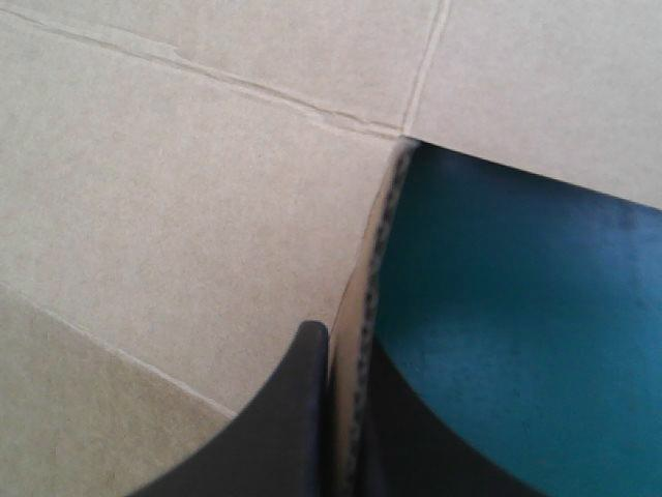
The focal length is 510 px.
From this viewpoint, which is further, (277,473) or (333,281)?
(333,281)

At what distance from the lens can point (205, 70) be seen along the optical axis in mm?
205

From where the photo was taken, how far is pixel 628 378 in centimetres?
16.0

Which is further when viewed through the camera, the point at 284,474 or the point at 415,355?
the point at 415,355

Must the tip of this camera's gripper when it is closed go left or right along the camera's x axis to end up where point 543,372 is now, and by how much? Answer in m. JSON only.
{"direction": "right", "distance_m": 0.069}

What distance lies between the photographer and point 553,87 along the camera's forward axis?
15.8 cm

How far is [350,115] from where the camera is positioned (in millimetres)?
184

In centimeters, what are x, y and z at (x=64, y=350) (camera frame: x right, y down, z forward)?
(-12.5, 6.0, 24.4)

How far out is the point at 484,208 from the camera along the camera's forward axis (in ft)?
0.557

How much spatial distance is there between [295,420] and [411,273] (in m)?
0.109

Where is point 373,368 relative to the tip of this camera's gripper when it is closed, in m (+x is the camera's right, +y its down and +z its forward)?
(0.007, -0.005, -0.027)

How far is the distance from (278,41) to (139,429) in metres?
0.178

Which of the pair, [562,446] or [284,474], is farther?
[562,446]

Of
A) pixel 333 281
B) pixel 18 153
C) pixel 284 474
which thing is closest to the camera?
pixel 284 474

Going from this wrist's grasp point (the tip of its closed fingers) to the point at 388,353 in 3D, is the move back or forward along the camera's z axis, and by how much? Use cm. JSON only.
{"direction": "forward", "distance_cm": 6.4}

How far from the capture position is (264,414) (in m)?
0.080

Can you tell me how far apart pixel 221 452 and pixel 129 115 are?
18.3 centimetres

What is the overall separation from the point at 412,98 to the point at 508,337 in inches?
3.41

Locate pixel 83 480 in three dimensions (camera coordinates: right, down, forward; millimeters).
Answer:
(-117, 122, 245)

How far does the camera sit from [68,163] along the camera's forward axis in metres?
0.233

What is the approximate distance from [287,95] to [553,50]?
0.300ft

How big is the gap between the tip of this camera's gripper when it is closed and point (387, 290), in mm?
66

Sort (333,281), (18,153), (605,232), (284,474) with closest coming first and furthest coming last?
(284,474)
(605,232)
(333,281)
(18,153)

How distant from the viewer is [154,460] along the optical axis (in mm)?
230

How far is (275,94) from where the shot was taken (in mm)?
194

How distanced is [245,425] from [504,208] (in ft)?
0.392

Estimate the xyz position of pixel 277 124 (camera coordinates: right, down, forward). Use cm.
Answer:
(-2.0, -3.8, 19.5)
